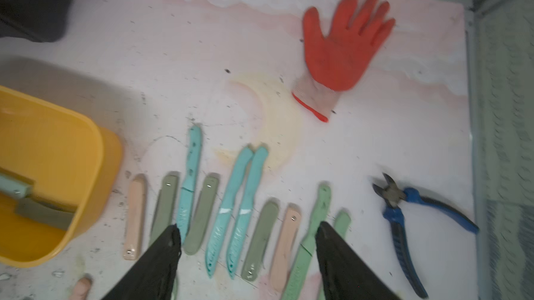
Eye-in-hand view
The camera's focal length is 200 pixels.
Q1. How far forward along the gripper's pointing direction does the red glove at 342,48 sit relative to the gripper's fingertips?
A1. 27.6 cm.

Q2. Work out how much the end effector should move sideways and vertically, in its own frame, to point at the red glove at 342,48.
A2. Right by 15.4 cm, up by 4.3 cm.

